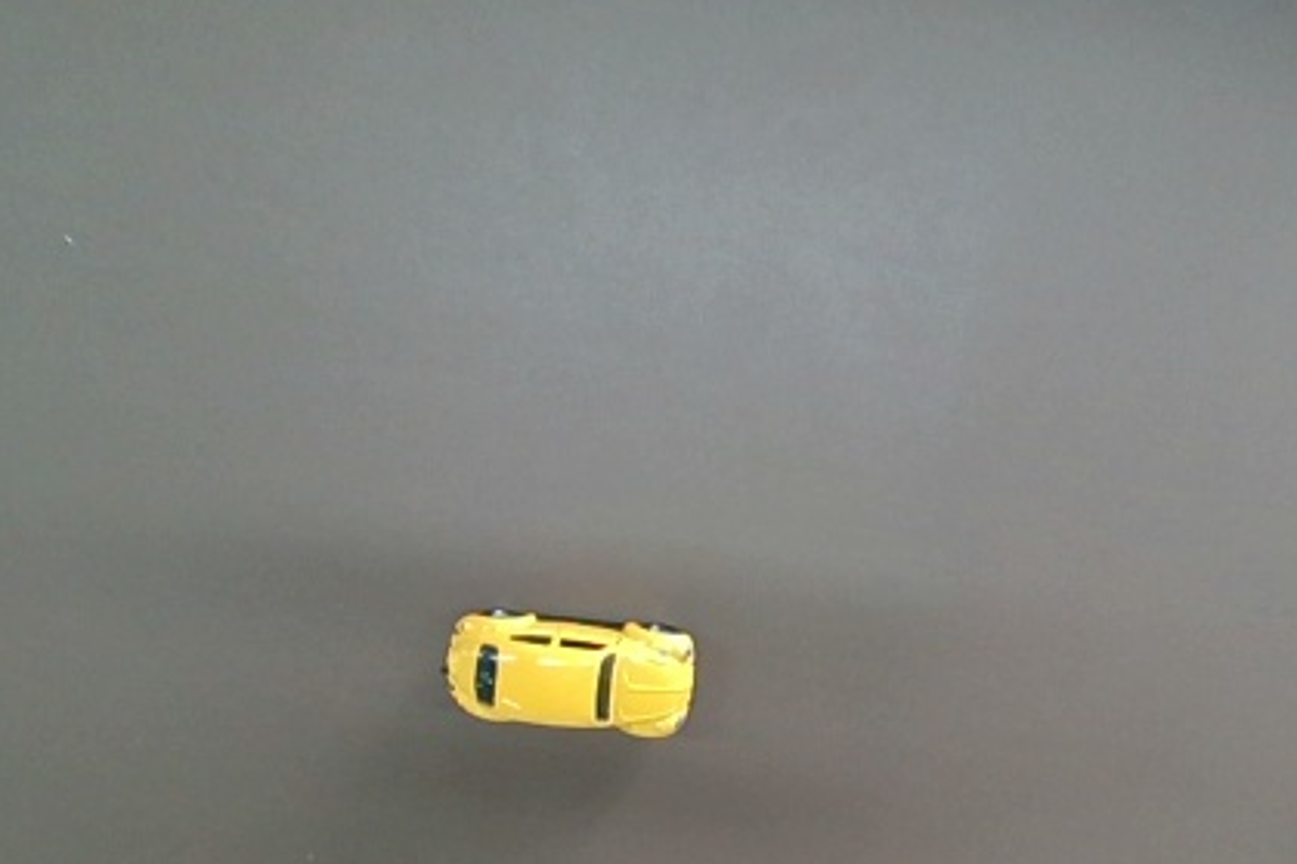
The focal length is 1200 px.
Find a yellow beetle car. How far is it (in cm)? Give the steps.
Pixel: (518, 664)
Endpoints: (447, 658), (690, 685)
Apparent size = sqrt((690 - 447)^2 + (685 - 658)^2) = 244 px
Physical size: about 10.3 cm
Depth = focal length * physical size / apparent size = 1200 * 10.3 / 244 = 50.7 cm
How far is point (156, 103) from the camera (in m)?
0.49
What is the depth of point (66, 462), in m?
0.51
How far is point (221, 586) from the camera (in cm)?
52.1
